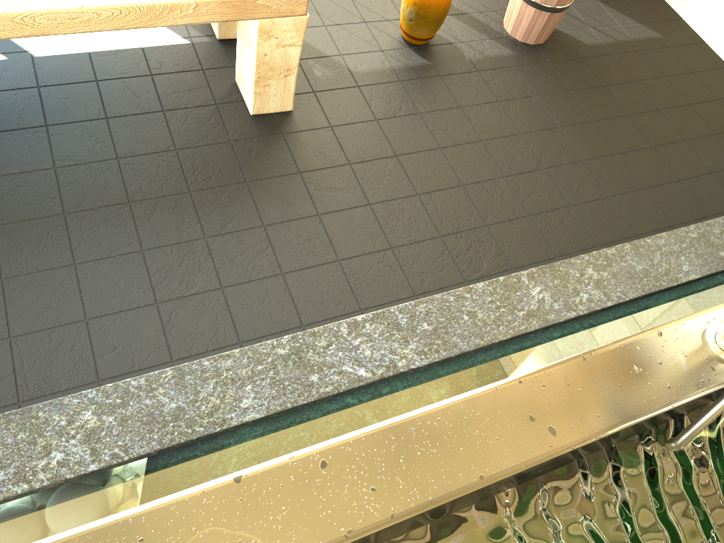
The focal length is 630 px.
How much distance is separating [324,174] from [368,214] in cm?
18

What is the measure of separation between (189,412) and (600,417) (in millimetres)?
855

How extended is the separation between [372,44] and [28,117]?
111cm

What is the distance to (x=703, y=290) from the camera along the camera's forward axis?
71.6 inches

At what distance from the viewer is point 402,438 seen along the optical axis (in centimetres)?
62

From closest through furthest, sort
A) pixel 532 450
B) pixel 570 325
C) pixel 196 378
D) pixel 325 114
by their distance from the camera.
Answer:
1. pixel 532 450
2. pixel 196 378
3. pixel 570 325
4. pixel 325 114

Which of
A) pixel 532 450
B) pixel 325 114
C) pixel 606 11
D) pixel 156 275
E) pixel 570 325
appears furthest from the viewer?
pixel 606 11

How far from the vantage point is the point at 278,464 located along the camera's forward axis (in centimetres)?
58

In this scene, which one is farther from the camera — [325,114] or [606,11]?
[606,11]

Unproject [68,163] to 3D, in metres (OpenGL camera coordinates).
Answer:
(-0.77, 0.26, -1.64)

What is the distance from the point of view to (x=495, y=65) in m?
2.24

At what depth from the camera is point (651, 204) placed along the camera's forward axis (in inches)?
78.6

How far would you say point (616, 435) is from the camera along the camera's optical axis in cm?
71

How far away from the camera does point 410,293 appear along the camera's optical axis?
5.33 feet

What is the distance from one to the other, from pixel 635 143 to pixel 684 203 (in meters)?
0.27

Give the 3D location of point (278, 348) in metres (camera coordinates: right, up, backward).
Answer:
(-0.18, -0.19, -1.38)

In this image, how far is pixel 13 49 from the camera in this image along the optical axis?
183 centimetres

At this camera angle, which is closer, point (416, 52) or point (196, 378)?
point (196, 378)

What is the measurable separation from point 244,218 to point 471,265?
63 cm

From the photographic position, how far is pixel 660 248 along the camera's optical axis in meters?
1.78

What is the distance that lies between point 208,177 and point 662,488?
1326 mm

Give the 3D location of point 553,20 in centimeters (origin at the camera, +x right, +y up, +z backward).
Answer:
(70, 88, -228)

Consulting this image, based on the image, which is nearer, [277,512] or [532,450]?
[277,512]
